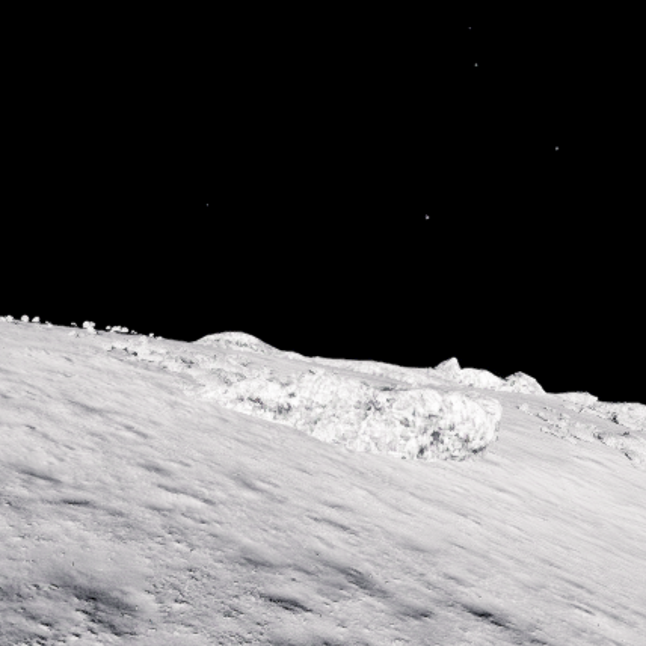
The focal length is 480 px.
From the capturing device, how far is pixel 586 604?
10.1 m

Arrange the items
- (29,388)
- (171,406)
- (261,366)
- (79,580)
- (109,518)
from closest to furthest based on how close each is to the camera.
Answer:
(79,580), (109,518), (29,388), (171,406), (261,366)

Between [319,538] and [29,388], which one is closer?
[319,538]

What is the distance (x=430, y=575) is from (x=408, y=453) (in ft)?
27.8

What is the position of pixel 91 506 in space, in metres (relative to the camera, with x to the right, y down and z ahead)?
(-3.70, 2.95, 8.46)

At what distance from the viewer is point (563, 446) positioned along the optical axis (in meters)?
25.4

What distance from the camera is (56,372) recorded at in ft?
56.8

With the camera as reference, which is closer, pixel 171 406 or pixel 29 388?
pixel 29 388

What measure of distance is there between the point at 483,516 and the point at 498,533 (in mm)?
1043

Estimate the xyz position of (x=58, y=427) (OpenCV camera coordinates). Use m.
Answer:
(-6.11, 2.42, 12.09)

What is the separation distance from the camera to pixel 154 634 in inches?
218

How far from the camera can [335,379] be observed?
1887cm

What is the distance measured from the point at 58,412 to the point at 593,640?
12825 millimetres

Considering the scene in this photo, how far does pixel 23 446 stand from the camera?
34.2 feet

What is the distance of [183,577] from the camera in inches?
272

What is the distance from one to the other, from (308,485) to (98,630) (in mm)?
7719

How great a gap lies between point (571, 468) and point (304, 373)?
13723 millimetres

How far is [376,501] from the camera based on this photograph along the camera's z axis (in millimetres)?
12929

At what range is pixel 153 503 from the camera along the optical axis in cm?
928

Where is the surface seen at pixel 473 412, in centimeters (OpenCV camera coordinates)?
(585, 347, 1853)

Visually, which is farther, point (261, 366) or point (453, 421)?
point (261, 366)

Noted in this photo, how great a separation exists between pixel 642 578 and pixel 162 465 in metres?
12.7

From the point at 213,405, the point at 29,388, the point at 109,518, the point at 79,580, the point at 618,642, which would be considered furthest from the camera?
the point at 213,405
